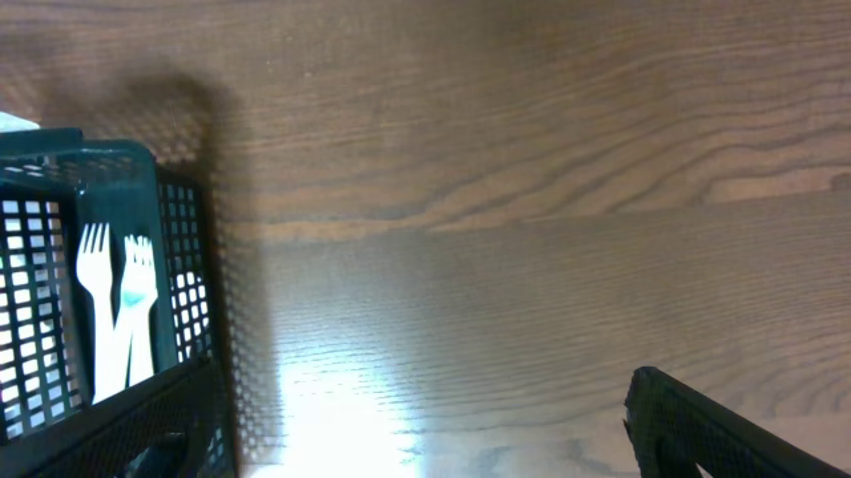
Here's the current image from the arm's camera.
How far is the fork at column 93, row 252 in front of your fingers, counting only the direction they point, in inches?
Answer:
8.9 in
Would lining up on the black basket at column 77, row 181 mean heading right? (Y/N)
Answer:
N
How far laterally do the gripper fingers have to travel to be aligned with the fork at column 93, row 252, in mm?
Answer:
258 mm left
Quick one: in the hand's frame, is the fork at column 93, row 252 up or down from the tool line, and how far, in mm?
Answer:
79 mm down
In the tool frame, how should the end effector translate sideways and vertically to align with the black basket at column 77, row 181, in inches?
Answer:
10.2 in left; 0.9 in down
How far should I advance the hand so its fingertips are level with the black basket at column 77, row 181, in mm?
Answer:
235 mm
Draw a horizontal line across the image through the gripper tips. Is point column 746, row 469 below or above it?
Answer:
below
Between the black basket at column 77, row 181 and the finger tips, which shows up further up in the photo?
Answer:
the black basket at column 77, row 181
